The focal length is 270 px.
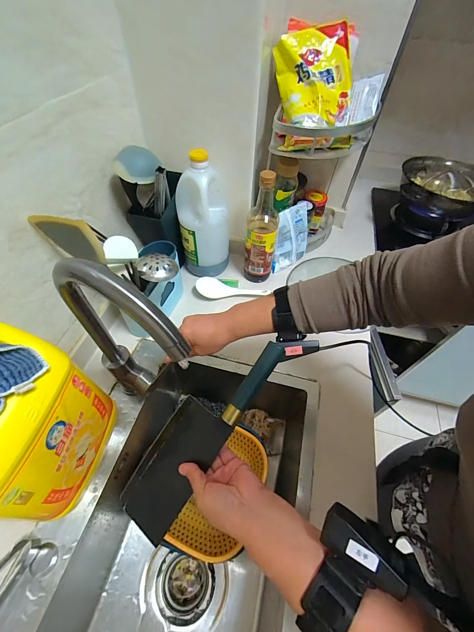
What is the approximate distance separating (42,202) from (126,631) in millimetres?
741

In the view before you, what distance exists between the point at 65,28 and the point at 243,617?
994 millimetres

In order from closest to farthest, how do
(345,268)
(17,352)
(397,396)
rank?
(17,352)
(345,268)
(397,396)

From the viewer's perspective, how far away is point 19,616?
0.35 metres

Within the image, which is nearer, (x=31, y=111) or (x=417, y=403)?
(x=31, y=111)

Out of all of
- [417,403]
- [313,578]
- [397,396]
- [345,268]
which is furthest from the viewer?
[417,403]

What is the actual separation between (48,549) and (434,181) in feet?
4.28

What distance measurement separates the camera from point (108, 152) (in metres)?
0.51

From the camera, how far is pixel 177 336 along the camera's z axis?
0.25 meters

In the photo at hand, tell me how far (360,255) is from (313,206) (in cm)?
41.1

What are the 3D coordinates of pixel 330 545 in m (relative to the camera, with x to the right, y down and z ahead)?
(0.082, 0.202, 0.238)

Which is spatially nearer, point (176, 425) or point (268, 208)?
point (176, 425)

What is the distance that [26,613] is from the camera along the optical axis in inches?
14.05

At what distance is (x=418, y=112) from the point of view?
0.91 m

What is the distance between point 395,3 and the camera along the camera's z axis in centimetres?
54.1

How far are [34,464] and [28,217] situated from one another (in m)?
0.32

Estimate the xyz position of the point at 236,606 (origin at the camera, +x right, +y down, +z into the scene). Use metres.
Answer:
(-0.001, 0.536, 0.502)

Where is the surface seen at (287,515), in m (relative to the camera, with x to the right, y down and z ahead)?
(0.051, 0.202, 0.275)

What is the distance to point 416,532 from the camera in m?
0.37

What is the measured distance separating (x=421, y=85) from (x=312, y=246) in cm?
58.5

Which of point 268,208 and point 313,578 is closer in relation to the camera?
point 313,578

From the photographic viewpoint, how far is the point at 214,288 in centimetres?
68.5

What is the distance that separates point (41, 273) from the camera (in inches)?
16.54
